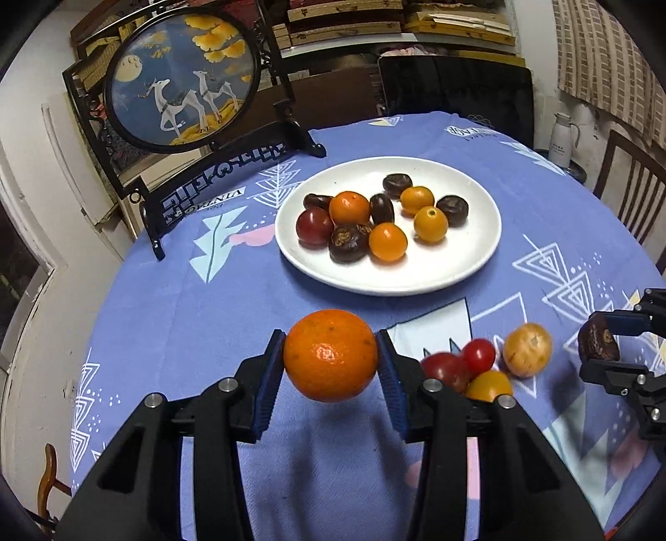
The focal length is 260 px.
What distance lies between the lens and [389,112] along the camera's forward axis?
1025 millimetres

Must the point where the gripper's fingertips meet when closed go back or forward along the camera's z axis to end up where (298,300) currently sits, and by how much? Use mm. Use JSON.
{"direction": "forward", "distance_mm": 118}

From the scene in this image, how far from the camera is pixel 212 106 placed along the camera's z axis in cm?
36.6

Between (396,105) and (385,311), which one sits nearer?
(385,311)

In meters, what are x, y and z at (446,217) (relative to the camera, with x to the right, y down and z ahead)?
(0.118, -0.056, 0.236)

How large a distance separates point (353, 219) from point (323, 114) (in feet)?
3.454

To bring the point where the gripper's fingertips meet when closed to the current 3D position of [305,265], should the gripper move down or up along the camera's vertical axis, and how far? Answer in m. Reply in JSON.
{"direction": "up", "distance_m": 0.042}

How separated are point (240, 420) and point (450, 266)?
0.225 m

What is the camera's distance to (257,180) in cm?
48.5

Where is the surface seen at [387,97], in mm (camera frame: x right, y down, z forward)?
(268, -814, 961)

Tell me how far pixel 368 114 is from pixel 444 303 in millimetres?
1172

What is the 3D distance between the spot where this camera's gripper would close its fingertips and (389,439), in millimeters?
92

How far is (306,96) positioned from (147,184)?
3.057 ft

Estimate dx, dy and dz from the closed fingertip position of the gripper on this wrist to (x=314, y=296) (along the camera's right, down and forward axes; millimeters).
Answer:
(-15, -12, 118)

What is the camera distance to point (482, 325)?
0.188 metres

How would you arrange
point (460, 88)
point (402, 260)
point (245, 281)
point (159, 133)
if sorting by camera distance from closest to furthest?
point (402, 260) < point (245, 281) < point (159, 133) < point (460, 88)

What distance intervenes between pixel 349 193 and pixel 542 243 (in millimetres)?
241

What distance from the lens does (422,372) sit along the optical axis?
0.286 feet

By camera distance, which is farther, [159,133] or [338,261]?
[159,133]

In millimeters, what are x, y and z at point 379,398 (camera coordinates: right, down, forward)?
(37, 92, 170)

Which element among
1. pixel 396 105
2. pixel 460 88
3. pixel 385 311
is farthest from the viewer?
pixel 460 88

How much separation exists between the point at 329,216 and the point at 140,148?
37.1 centimetres

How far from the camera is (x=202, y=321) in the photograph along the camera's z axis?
25.6 centimetres

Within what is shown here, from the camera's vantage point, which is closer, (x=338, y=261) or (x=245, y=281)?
(x=338, y=261)

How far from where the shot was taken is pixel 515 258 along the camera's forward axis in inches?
8.79

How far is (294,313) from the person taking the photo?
240 millimetres

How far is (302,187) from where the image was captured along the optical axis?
33.3 centimetres
